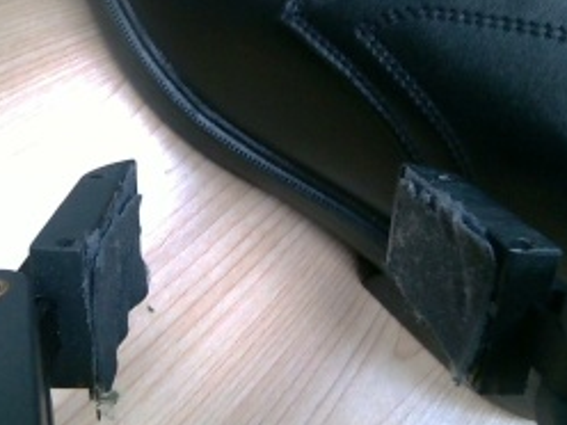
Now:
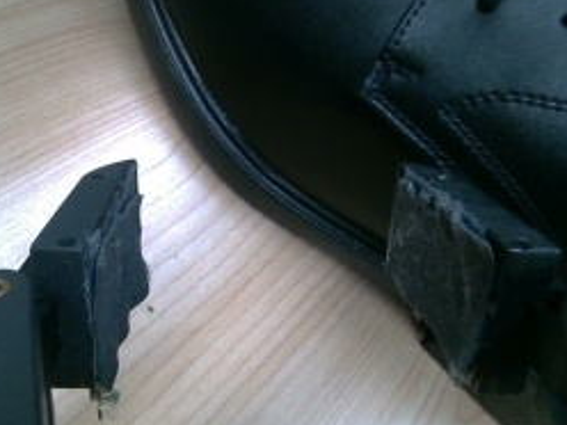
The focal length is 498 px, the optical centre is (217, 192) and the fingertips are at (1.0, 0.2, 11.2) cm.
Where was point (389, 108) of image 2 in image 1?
[309, 31]
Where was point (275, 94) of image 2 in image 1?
[204, 27]
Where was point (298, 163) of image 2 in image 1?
[231, 97]
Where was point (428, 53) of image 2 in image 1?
out of view
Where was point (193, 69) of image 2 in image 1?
[129, 9]
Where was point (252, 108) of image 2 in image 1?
[187, 43]
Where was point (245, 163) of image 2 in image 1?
[182, 101]
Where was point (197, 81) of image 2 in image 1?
[133, 20]
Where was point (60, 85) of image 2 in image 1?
out of view
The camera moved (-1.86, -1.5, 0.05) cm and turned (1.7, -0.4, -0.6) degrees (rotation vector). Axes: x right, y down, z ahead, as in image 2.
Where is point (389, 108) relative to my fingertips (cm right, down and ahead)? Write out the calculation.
Same point in image 1: (309, 31)
Lens distortion: small
With the camera's turn undone = (309, 31) rotated by (-1.7, 0.4, 0.6) degrees = (313, 48)
Disparity in x = 313 − 389 = -76 px
Pixels from centre = 313 − 217 = 96 px
Depth = (focal length × move right − pixels from centre × move ahead) / disparity = (498 × (-1.86) − 96 × 0.05) / (-76) = (-926.28 − 4.8) / (-76) = -931.08 / (-76) = 12.3 cm
Right of the camera = (x − centre x) × depth / focal length = (389 − 217) × 12.3 / 498 = 4.2 cm
Down from the camera = (y − centre y) × depth / focal length = (108 − 192) × 12.3 / 498 = -2.1 cm
Offset = (right, down, depth) − fingertips = (4.2, -2.1, 12.3) − (1.0, 0.2, 11.2) = (3.2, -2.3, 1.1) cm
Between the fingers? no
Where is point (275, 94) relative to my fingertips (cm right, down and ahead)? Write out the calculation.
Same point in image 1: (204, 27)
Lens distortion: small
With the camera's turn undone = (204, 27) rotated by (-1.7, 0.4, 0.6) degrees = (209, 43)
Disparity in x = 209 − 275 = -66 px
Pixels from centre = 209 − 217 = -8 px
Depth = (focal length × move right − pixels from centre × move ahead) / disparity = (498 × (-1.86) − (-8) × 0.05) / (-66) = (-926.28 − (-0.4)) / (-66) = -925.88 / (-66) = 14.0 cm
Right of the camera = (x − centre x) × depth / focal length = (275 − 217) × 14.0 / 498 = 1.6 cm
Down from the camera = (y − centre y) × depth / focal length = (94 − 192) × 14.0 / 498 = -2.8 cm
Offset = (right, down, depth) − fingertips = (1.6, -2.8, 14.0) − (1.0, 0.2, 11.2) = (0.6, -3.0, 2.8) cm
Between the fingers? no
